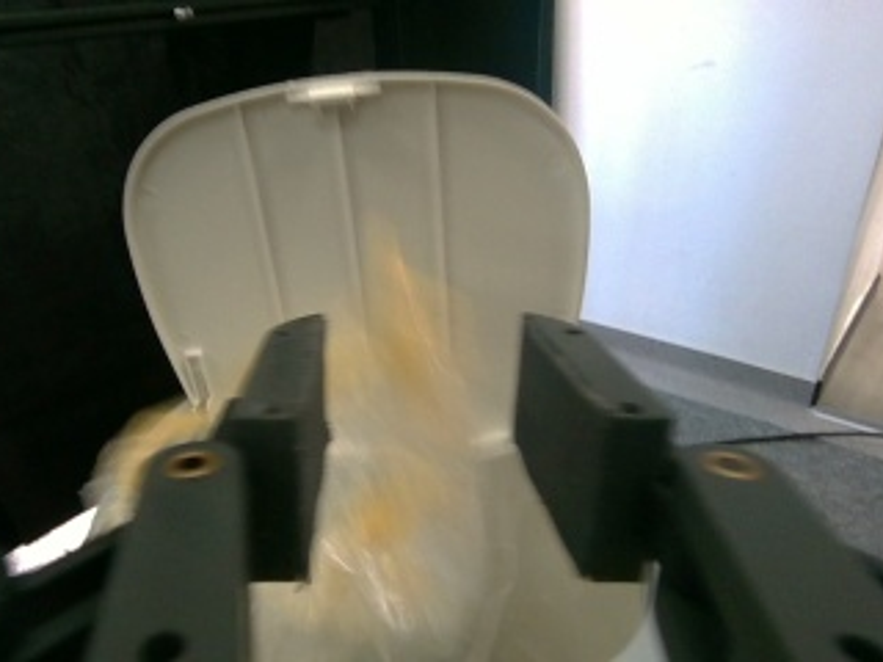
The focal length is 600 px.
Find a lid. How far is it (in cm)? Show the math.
Location: (277, 172)
Edge pixels: (125, 212), (583, 267)
Apparent span = √((583 − 125)² + (267 − 212)²) = 461 px
Physical span ≈ 17.2 cm
Distance from the camera = focal length × physical span ÷ apparent span = 600 × 17.2 ÷ 461 = 22.4 cm
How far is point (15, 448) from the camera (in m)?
1.09
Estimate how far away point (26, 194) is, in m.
0.97
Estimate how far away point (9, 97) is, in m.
0.91
